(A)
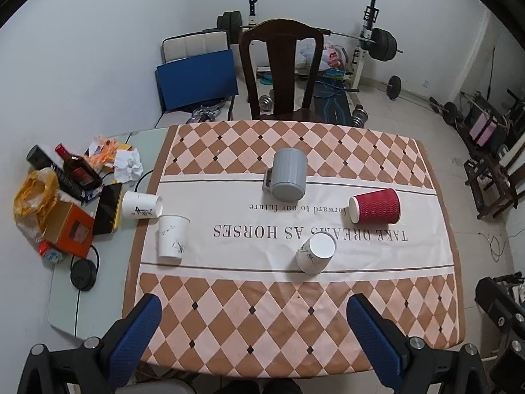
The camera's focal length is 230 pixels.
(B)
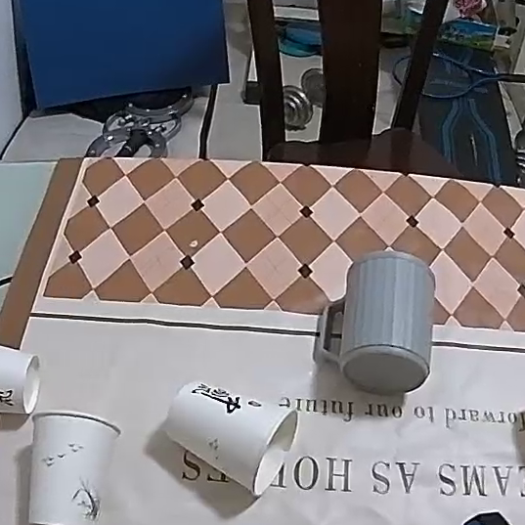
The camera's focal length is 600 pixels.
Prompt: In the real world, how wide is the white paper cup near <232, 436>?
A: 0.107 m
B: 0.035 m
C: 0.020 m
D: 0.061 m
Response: D

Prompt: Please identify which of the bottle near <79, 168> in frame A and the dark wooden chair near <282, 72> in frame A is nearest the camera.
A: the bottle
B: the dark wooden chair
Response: A

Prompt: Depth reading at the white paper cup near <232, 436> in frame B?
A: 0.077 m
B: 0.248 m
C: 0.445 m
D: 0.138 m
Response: C

